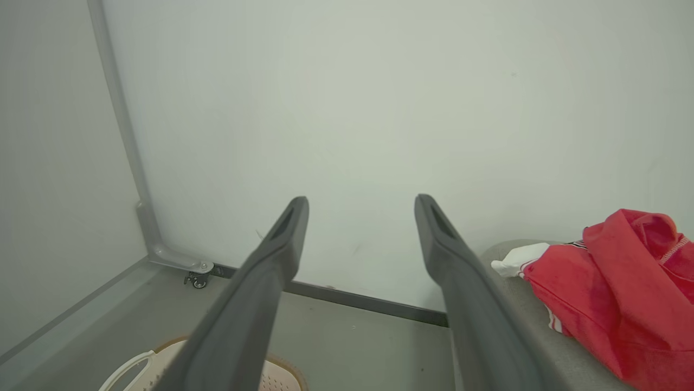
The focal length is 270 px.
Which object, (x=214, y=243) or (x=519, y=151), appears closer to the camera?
(x=519, y=151)

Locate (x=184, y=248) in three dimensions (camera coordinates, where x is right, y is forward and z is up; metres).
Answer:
(-0.507, 0.823, -0.172)

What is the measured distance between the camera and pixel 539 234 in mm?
533

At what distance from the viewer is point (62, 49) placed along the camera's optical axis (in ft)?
1.666

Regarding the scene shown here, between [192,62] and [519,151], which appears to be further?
[192,62]

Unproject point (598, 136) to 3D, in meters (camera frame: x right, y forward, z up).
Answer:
(0.426, 0.437, 0.096)

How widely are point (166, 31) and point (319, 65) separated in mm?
349

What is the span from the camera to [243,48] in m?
0.529

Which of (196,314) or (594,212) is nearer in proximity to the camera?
(594,212)

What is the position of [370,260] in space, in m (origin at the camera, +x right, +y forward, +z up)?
(0.060, 0.672, -0.170)

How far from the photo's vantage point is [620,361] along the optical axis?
0.764 feet

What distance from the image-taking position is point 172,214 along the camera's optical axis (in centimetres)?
77.4

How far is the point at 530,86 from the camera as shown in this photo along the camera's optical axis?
0.433 m

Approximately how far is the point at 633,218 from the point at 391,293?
522 millimetres

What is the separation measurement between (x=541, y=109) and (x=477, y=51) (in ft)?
0.482

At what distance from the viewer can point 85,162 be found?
585mm

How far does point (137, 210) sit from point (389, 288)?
2.351ft

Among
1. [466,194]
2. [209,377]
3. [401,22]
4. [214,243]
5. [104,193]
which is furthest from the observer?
[214,243]

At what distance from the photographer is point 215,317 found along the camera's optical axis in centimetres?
6.2

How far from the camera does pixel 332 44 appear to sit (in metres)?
0.486

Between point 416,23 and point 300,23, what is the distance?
0.208 m

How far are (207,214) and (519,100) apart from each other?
0.773 meters

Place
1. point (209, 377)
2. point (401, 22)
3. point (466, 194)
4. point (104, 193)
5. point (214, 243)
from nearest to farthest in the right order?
point (209, 377)
point (401, 22)
point (466, 194)
point (104, 193)
point (214, 243)
